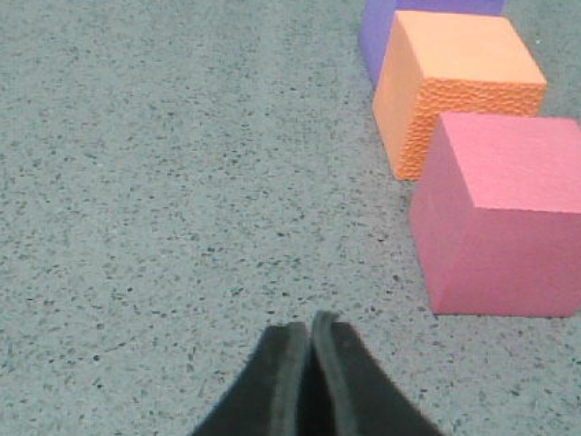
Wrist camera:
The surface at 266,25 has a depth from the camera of 0.433 m.
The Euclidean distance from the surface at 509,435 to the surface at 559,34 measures 0.331 m.
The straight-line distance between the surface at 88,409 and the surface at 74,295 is 0.050 m.
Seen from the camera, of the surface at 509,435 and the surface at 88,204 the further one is the surface at 88,204.
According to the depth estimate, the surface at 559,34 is 0.469 m from the camera.
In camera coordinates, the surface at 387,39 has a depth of 0.369 m.
